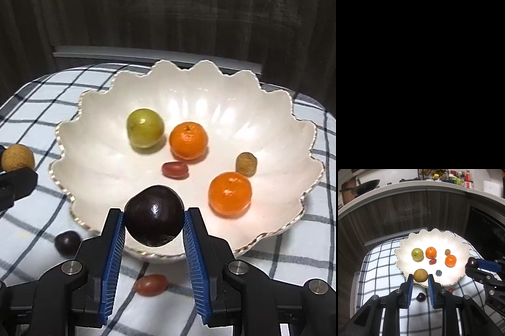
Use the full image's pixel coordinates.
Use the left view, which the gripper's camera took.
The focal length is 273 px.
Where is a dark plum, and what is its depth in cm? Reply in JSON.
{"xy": [154, 221], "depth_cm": 11.1}
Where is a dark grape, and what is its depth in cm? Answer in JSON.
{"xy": [67, 242], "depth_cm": 24.4}
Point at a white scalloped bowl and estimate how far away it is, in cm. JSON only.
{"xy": [238, 104], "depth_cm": 35.7}
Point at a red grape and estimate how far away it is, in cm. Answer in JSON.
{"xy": [151, 284], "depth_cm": 21.7}
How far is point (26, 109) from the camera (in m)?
0.431
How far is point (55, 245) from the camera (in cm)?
24.8
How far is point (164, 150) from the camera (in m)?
0.344
